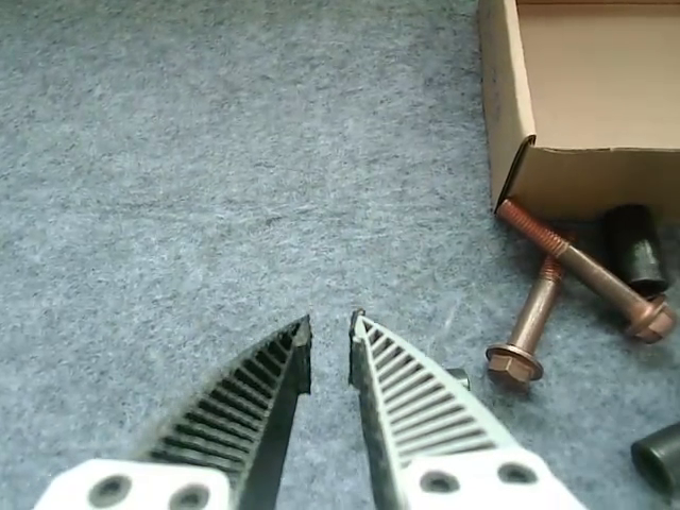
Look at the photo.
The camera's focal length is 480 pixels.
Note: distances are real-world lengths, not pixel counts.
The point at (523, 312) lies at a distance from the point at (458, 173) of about 7.6 centimeters.
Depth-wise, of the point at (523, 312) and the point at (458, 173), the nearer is the point at (523, 312).
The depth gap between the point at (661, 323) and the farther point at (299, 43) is 11.3 centimeters.
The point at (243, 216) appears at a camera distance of 22.7 centimeters.
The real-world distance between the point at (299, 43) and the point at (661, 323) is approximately 23.3 centimeters.
